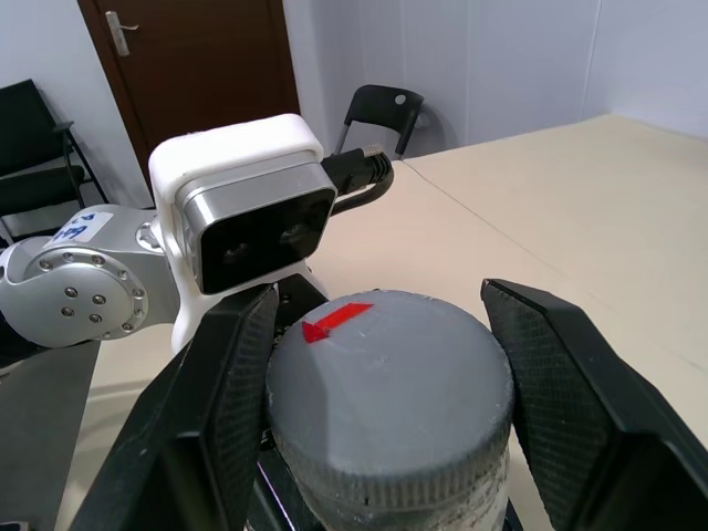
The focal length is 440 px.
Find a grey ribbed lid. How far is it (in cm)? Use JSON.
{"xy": [387, 381], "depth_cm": 7.8}
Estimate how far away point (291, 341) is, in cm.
9.1
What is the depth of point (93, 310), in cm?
20.1
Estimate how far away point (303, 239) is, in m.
0.130
